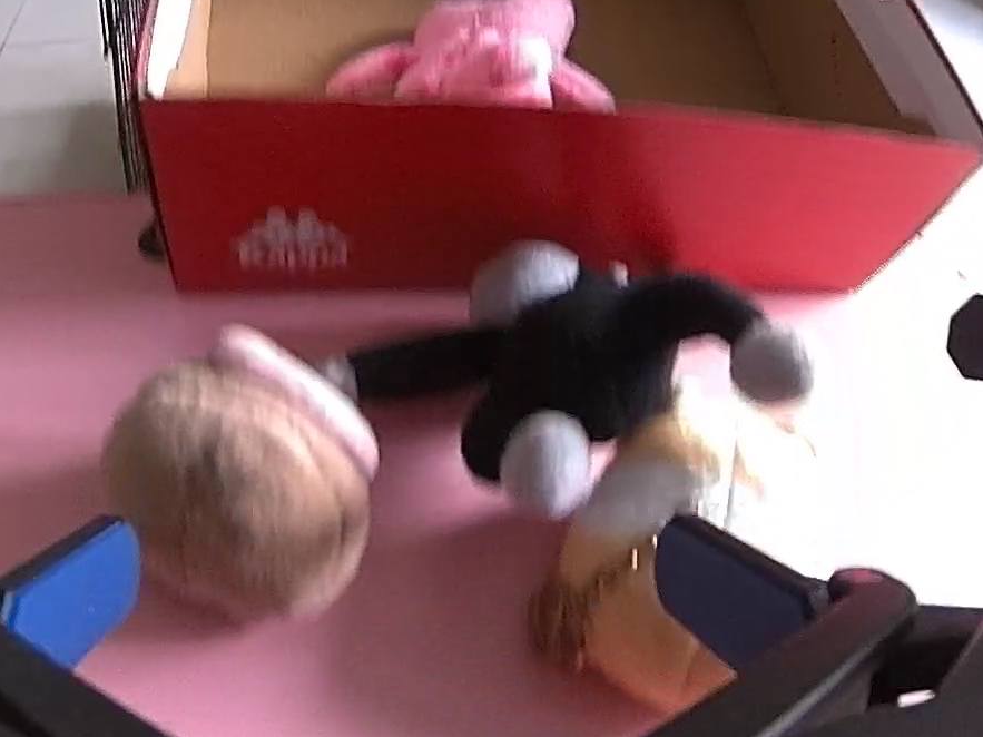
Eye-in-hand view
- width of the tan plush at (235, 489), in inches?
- 3.1 inches
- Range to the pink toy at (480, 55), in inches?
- 13.1 inches
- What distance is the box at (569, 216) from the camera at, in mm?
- 291 millimeters
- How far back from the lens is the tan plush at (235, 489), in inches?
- 8.2 inches
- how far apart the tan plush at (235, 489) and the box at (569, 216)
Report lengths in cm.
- 15.5 centimeters
